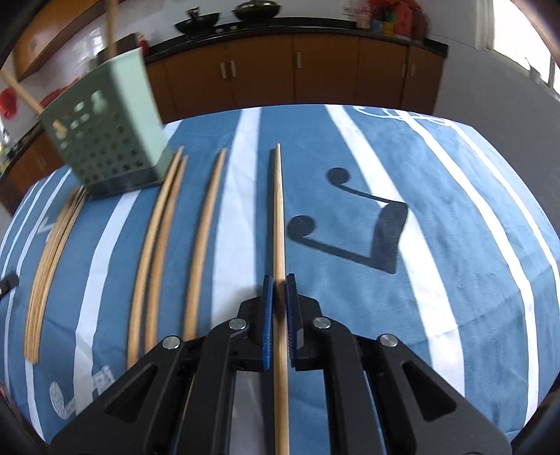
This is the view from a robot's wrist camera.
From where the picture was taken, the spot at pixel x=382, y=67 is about 1.001 m away.
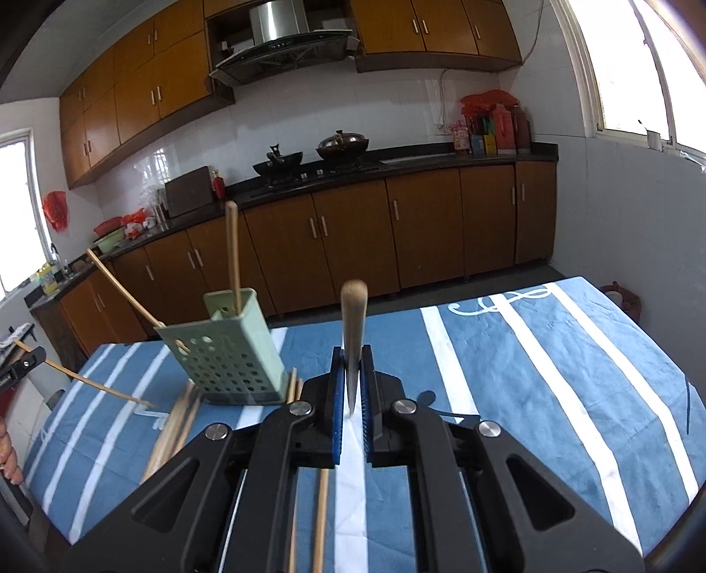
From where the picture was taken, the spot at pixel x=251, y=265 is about 1.471 m away.
